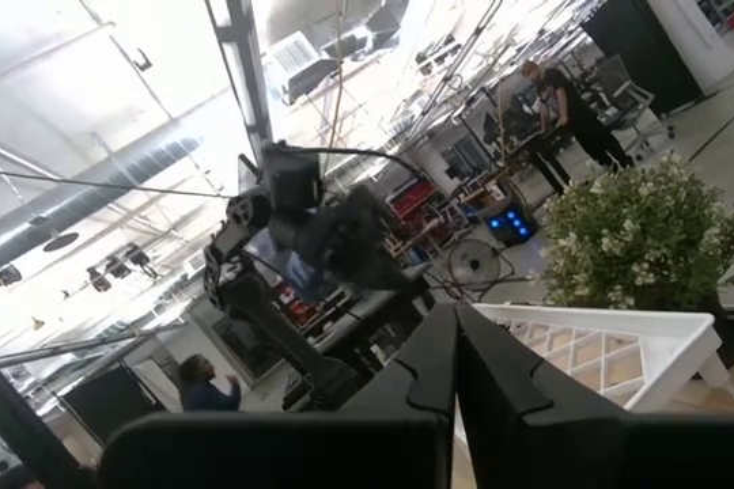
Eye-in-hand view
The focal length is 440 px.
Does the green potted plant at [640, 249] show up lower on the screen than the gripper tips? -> No.
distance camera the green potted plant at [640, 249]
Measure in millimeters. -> I'd say 358 mm.
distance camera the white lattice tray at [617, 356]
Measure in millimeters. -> I'd say 279 mm.
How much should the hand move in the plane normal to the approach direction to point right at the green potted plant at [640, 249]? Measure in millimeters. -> The gripper should go 175 mm to the right and 71 mm down.
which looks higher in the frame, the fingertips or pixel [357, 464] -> In the frame, the fingertips appear higher than pixel [357, 464].
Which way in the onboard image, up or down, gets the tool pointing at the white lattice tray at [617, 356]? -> Down from the camera's view.
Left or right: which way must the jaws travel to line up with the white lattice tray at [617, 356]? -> From what I can see, right.
